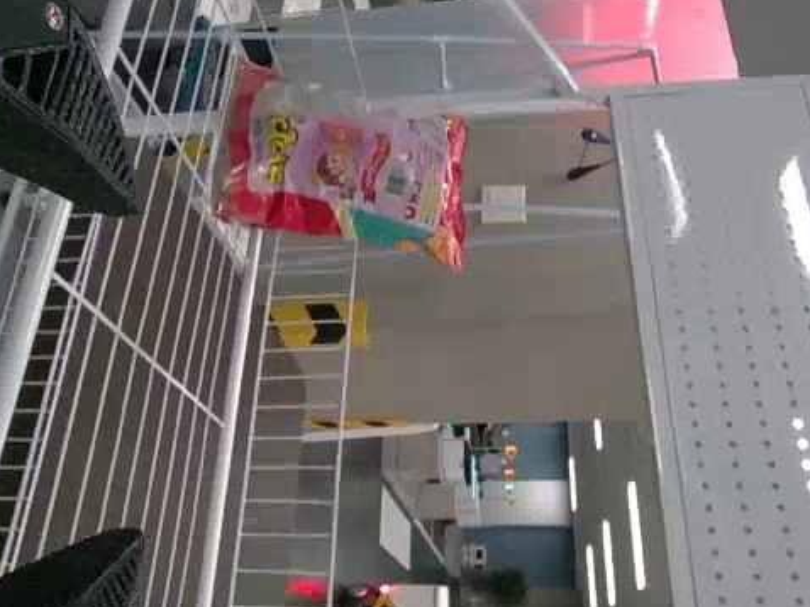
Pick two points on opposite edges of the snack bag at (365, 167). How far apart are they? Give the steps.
Actual size ≈ 20.6 cm
Edges: (228, 139), (462, 188)
Size in pixels = sqrt((462 - 228)^2 + (188 - 139)^2) = 239 px
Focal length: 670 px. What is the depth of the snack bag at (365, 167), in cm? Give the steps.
Depth = focal length * actual size / size in pixels = 670 * 20.6 / 239 = 57.7 cm
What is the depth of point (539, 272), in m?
1.735
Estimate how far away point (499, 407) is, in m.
2.259
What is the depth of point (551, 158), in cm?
188.6
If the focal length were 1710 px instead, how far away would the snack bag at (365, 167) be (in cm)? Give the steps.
Depth = focal length * actual size / size in pixels = 1710 * 20.6 / 239 = 147.4 cm
